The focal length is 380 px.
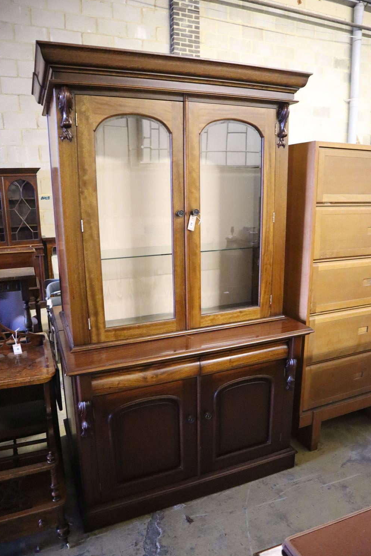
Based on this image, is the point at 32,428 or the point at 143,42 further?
the point at 143,42

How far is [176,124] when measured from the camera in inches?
65.7

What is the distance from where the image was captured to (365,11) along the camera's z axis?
5.16 meters

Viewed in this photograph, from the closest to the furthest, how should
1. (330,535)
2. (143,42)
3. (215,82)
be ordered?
(330,535) < (215,82) < (143,42)

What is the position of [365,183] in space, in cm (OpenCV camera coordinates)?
(103, -54, 216)

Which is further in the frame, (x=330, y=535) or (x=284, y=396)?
(x=284, y=396)

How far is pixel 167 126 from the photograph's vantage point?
1.66m

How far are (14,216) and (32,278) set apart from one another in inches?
133

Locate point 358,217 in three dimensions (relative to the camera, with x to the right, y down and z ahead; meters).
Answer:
(1.00, -0.35, 2.18)

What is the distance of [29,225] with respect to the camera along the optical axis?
16.2ft

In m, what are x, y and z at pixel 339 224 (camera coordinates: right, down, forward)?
(0.87, -0.30, 2.13)

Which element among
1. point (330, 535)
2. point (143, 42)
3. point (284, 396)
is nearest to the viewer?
point (330, 535)

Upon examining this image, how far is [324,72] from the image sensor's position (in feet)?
17.3

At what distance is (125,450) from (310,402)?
1.15 meters

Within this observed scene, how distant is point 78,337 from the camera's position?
167 centimetres

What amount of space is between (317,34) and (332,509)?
5.57 meters

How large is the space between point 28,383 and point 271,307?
4.06 feet

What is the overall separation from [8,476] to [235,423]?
3.49 feet

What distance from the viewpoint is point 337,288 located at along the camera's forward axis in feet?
7.25

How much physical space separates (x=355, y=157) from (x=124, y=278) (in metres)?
1.44

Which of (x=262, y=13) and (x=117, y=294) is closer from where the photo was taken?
(x=117, y=294)

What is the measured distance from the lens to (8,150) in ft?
14.8

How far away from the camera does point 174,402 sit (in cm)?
180
